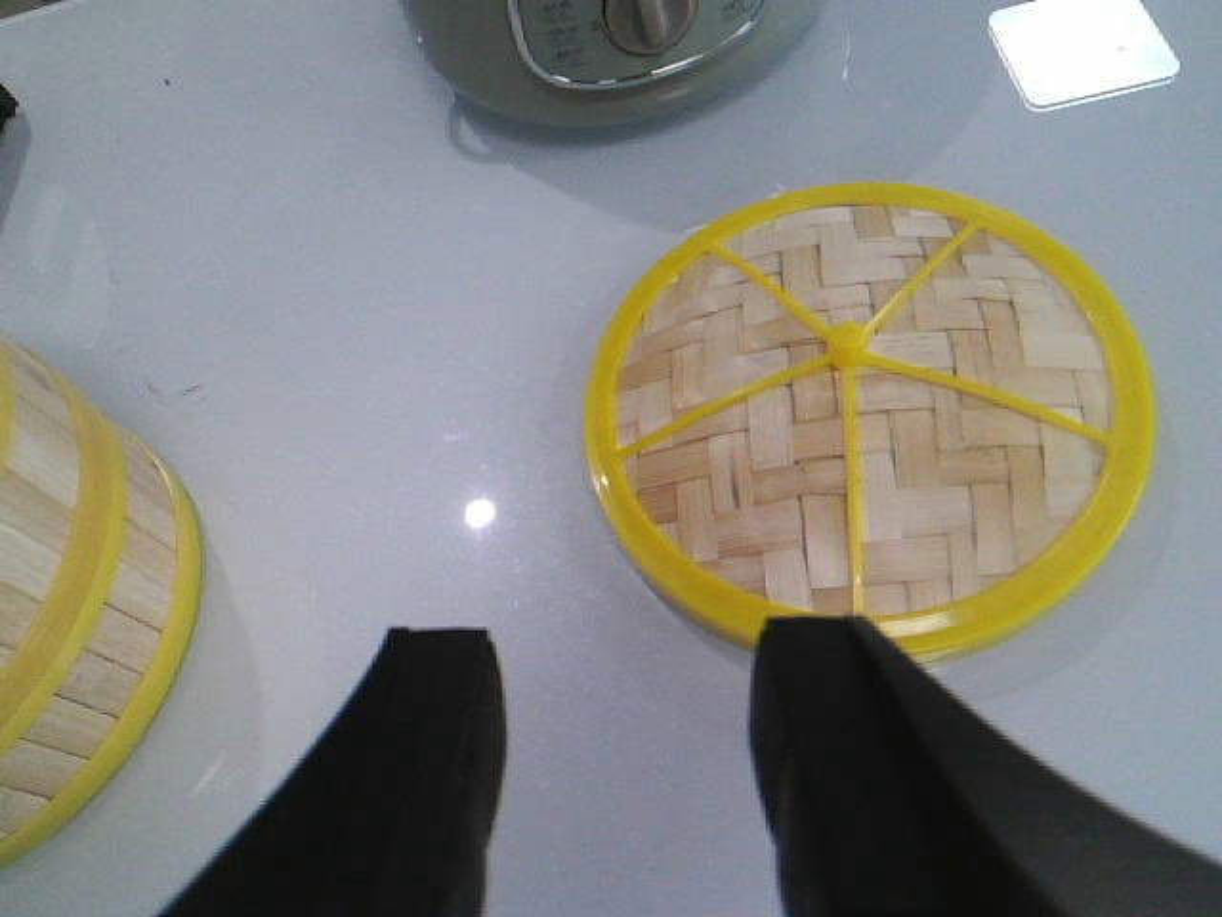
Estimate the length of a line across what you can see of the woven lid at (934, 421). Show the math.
Physical size ≈ 21.5 cm
Endpoints: (589, 398), (1153, 436)
Apparent size = √((1153 - 589)² + (436 - 398)²) = 565 px
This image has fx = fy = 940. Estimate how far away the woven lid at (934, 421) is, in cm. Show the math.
Distance = focal length · physical size / apparent size = 940 · 21.5 / 565 = 35.8 cm
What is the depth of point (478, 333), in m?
0.464
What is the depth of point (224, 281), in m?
0.519
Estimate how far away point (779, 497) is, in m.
0.350
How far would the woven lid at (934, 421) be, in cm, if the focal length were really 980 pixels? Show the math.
Distance = focal length · physical size / apparent size = 980 · 21.5 / 565 = 37.3 cm
